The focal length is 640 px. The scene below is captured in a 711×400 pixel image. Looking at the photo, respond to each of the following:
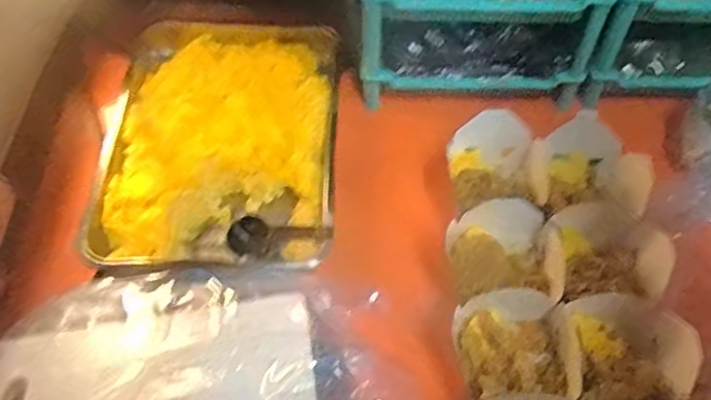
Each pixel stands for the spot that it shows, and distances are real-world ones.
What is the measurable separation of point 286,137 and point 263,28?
19.9cm

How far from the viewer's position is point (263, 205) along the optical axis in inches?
31.87

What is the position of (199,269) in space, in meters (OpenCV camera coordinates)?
(-0.165, 0.075, 0.701)

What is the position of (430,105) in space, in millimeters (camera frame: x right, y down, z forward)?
(105, -130, 877)

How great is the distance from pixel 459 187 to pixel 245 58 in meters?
0.354

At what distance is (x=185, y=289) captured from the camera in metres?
0.678

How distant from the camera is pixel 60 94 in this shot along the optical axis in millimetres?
920

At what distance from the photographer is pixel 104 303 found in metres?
0.672

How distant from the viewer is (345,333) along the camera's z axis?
2.159ft

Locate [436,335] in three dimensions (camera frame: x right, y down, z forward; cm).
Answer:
(9.4, 15.5, 72.1)

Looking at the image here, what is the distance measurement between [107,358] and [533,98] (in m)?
0.622

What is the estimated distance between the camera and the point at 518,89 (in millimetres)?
856

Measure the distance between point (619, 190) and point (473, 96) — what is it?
0.248 metres

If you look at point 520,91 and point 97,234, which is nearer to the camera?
point 97,234

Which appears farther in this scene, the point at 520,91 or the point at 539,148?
the point at 520,91

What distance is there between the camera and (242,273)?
0.702 metres

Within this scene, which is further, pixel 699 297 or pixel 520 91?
pixel 520 91

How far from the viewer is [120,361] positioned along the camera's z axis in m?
0.616

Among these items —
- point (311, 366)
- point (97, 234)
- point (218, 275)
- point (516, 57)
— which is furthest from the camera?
point (516, 57)

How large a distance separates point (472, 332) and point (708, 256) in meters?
0.353

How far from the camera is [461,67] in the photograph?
0.866m

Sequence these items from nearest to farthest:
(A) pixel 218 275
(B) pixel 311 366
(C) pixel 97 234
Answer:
(B) pixel 311 366, (A) pixel 218 275, (C) pixel 97 234

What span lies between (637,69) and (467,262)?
416mm
